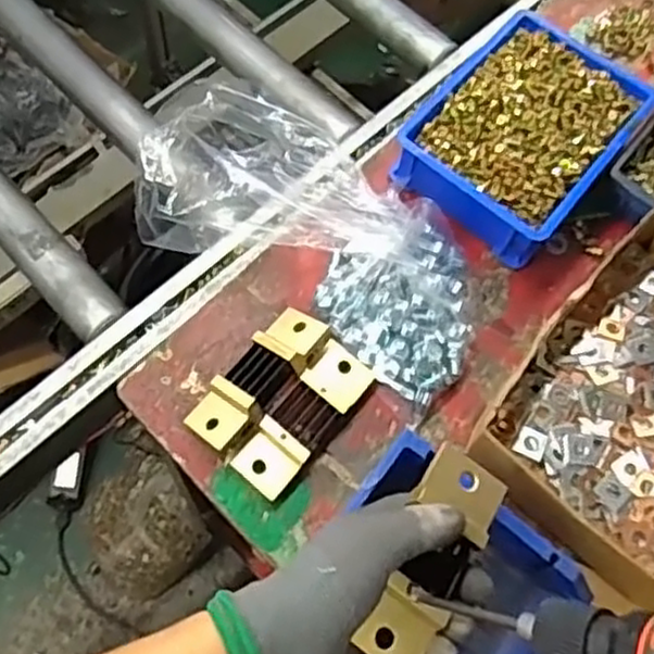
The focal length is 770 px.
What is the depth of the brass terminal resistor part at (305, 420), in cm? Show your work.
Edge pixels: (340, 343), (228, 465)
Real size ~ 12.5 cm
Size in the image = sqrt((340 - 228)**2 + (465 - 343)**2) = 166 px
Distance from the camera = focal length * real size / size in the image = 770 * 12.5 / 166 = 58.0 cm
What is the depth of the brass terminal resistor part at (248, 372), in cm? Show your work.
Edge pixels: (309, 316), (200, 439)
Real size ~ 12.7 cm
Size in the image = sqrt((309 - 200)**2 + (439 - 316)**2) = 164 px
Distance from the camera = focal length * real size / size in the image = 770 * 12.7 / 164 = 59.6 cm
